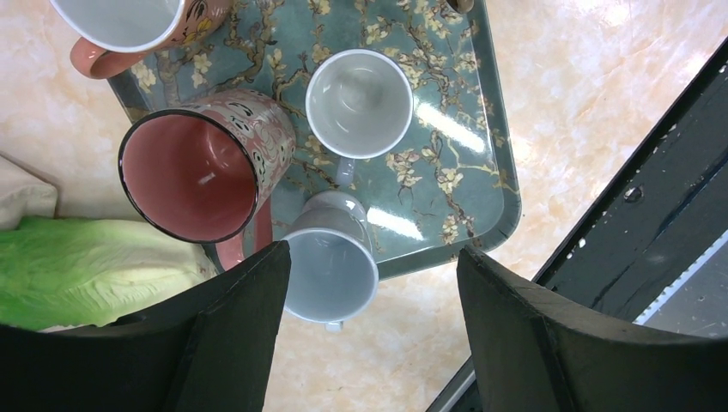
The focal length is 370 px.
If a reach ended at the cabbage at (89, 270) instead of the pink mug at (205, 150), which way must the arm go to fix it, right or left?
right
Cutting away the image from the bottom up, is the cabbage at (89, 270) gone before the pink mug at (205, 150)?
yes
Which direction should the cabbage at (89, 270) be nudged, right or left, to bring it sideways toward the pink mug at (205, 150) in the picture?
right
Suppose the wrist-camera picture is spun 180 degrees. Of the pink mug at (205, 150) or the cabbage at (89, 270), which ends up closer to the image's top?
the cabbage
